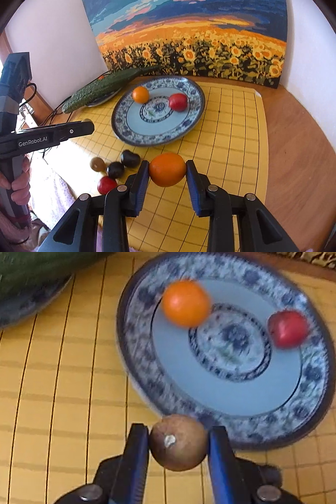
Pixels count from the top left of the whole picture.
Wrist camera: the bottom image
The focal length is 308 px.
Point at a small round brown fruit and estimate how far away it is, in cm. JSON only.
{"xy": [179, 442], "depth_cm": 11.2}
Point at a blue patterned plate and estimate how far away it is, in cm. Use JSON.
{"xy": [308, 393], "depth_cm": 21.9}
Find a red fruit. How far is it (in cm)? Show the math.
Pixel: (288, 327)
Edges: (285, 310), (294, 347)
Span in pixels = sqrt((294 - 285)^2 + (347 - 310)^2) = 38 px
Actual span ≈ 2.9 cm
Depth = focal length * actual span / span in pixels = 308 * 2.9 / 38 = 23.5 cm
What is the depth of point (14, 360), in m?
0.19
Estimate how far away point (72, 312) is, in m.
0.22
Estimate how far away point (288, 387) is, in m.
0.22
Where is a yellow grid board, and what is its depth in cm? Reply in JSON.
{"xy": [12, 439], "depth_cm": 16.5}
